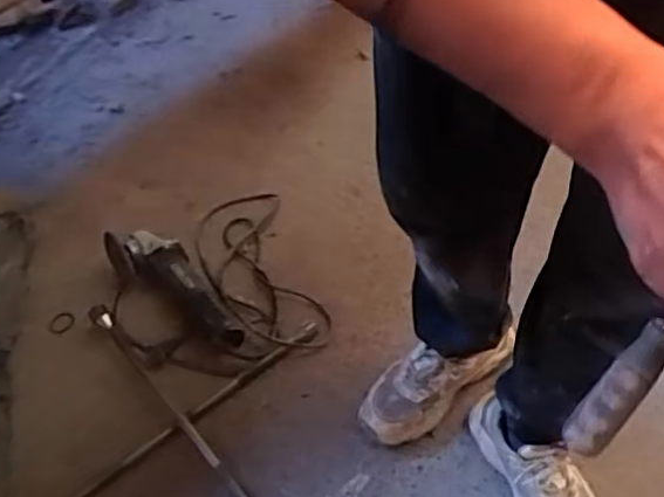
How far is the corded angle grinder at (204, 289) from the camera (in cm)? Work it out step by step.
Opposite edges: (143, 358), (322, 304)
Actual size ≈ 30.7 cm
Size in pixels = √((322 - 143)² + (358 - 304)²) = 187 px
Focal length ≈ 700 px
Depth = focal length · actual size / size in pixels = 700 · 30.7 / 187 = 114.9 cm
